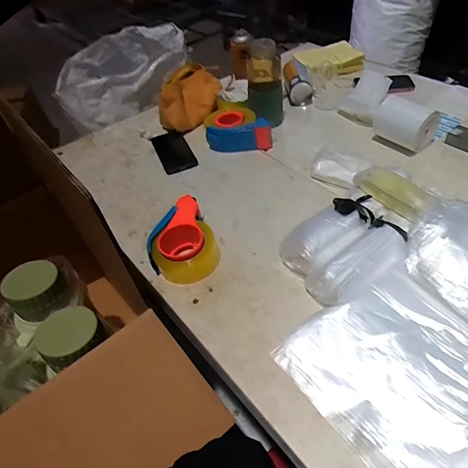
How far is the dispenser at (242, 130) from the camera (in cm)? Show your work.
Endpoints: (205, 129), (271, 129)
Actual size ~ 16.5 cm
Apparent size = 271 - 205 = 66 px
Focal length ~ 360 px
Distance = focal length * actual size / apparent size = 360 * 16.5 / 66 = 90.0 cm
